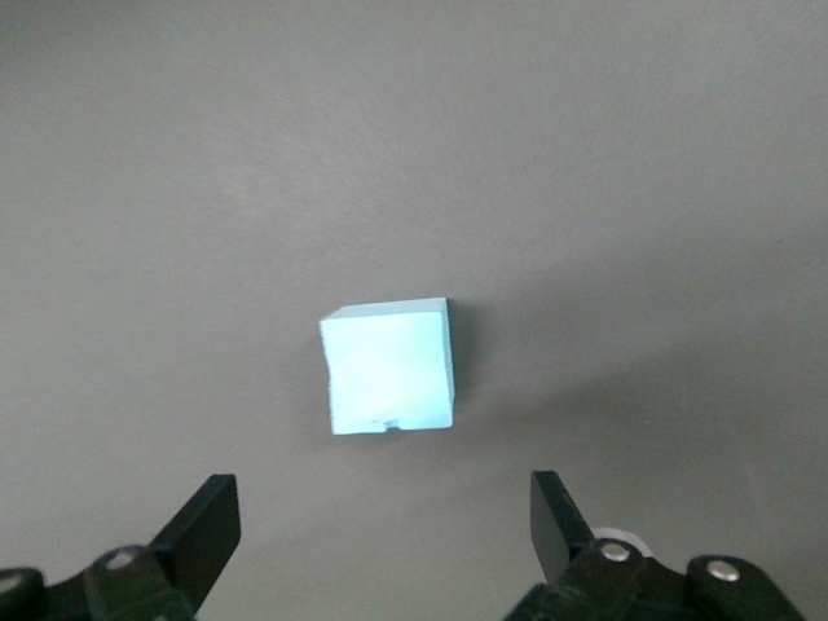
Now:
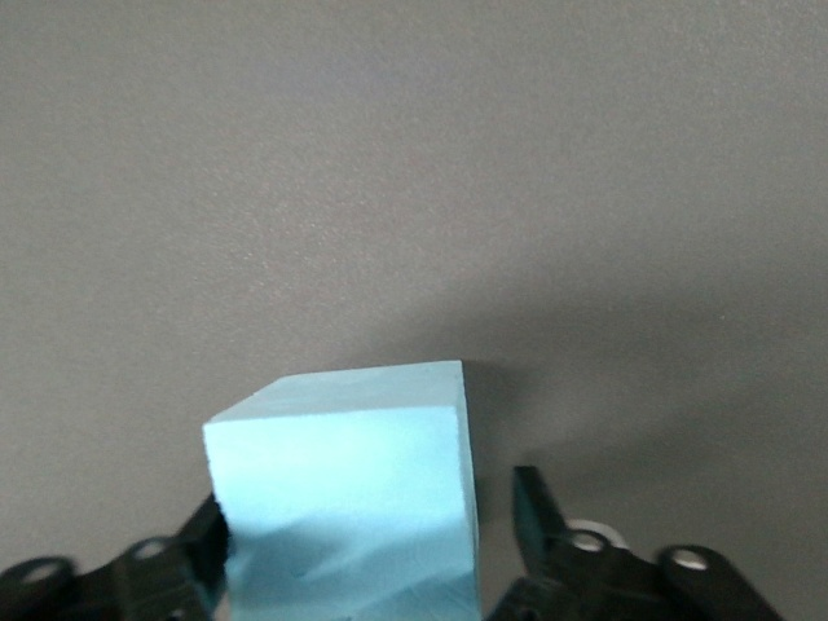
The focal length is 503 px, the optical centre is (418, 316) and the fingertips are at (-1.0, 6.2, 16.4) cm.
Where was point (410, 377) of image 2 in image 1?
[420, 304]
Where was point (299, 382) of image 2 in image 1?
[357, 307]
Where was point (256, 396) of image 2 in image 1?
[339, 312]
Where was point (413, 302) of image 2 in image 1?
[421, 264]
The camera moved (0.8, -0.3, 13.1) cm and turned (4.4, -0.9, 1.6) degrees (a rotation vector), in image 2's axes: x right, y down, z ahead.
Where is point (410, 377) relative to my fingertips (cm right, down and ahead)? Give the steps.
In image 1: (420, 304)
Lens distortion: small
Without the rotation = (420, 304) rotated by (-4.4, 0.9, -1.6) degrees = (428, 342)
Parallax in y = 342 - 377 = -35 px
Pixels from centre = 342 - 316 = 26 px
Depth = (focal length * move down - pixels from centre * move ahead) / parallax = (503 * (-0.3) - 26 * 13.1) / (-35) = (-150.9 - 340.6) / (-35) = -491.5 / (-35) = 14.0 cm
Right of the camera = (x - centre x) * depth / focal length = (410 - 418) * 14.0 / 503 = -0.2 cm
Down from the camera = (y - centre y) * depth / focal length = (377 - 316) * 14.0 / 503 = 1.7 cm
From the fingertips = (right, down, depth) - fingertips = (-0.2, 1.7, 14.0) - (-1.0, 6.2, 16.4) = (0.8, -4.5, -2.4) cm
If I closed now, would that point be between the fingertips? no
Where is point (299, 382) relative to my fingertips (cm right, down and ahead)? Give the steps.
In image 1: (357, 307)
Lens distortion: small
Without the rotation = (357, 307) rotated by (-4.4, 0.9, -1.6) degrees = (365, 347)
Parallax in x = 365 - 299 = 66 px
Pixels from centre = 365 - 418 = -53 px
Depth = (focal length * move right - pixels from centre * move ahead) / parallax = (503 * 0.8 - (-53) * 13.1) / 66 = (402.4 - (-694.3)) / 66 = 1096.7 / 66 = 16.6 cm
Right of the camera = (x - centre x) * depth / focal length = (299 - 418) * 16.6 / 503 = -3.9 cm
Down from the camera = (y - centre y) * depth / focal length = (382 - 316) * 16.6 / 503 = 2.2 cm
From the fingertips = (right, down, depth) - fingertips = (-3.9, 2.2, 16.6) - (-1.0, 6.2, 16.4) = (-2.9, -4.0, 0.2) cm
If I closed now, would that point be between the fingertips? no
